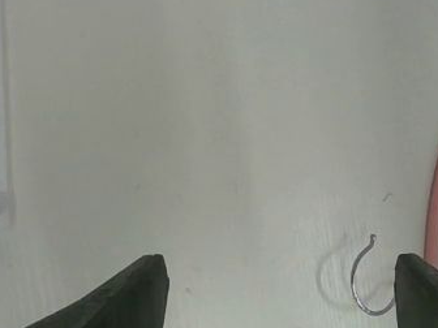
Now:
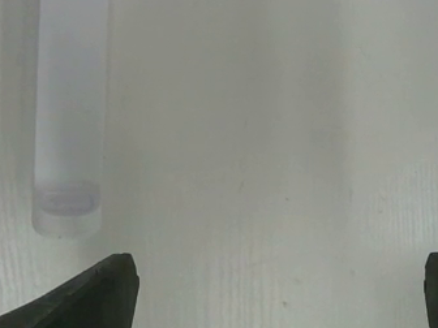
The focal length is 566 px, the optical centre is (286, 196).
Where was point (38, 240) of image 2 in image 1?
out of view
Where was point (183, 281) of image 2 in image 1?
[91, 276]
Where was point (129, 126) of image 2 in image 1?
[30, 142]
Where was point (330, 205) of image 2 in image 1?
[219, 199]
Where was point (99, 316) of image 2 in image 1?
on the gripper
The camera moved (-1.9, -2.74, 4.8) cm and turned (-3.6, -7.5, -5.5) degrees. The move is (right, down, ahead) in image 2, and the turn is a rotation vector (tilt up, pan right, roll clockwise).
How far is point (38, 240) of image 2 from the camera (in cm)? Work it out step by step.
Same point in image 1: out of view, so can't triangulate
Depth by eye ≈ 26.4 cm
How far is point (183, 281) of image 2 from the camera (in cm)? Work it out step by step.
Same point in image 1: (91, 276)
Lens distortion: small
Corrected for the turn = (91, 276) rotated by (3.6, 7.5, 5.5) degrees = (167, 223)
Disparity in y = 223 - 281 = -58 px
Pixels from centre = 223 - 196 = 27 px
Depth = (focal length × move down - pixels from centre × move ahead) / disparity = (566 × (-2.74) - 27 × 4.8) / (-58) = (-1550.84 - 129.6) / (-58) = -1680.44 / (-58) = 29.0 cm
